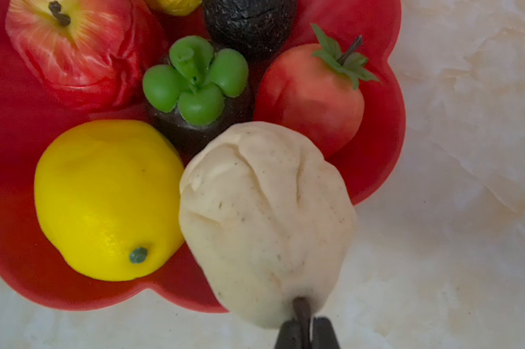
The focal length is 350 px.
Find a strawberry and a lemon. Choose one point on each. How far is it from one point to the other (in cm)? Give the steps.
Strawberry: at (312, 97), depth ≈ 17.3 cm
Lemon: at (108, 200), depth ≈ 14.3 cm
Difference in the image plane ≈ 9.4 cm
Depth difference = 17.3 − 14.3 = 3.0 cm
Distance = √(difference in the image plane² + depth difference²) = √(9.4² + 3.0²) = 9.9 cm
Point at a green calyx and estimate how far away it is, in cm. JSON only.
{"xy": [197, 86], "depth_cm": 17.1}
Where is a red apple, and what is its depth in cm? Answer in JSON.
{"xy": [71, 31], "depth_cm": 16.5}
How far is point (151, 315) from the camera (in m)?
0.202
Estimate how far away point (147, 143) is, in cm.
16.1
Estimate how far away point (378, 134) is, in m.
0.193
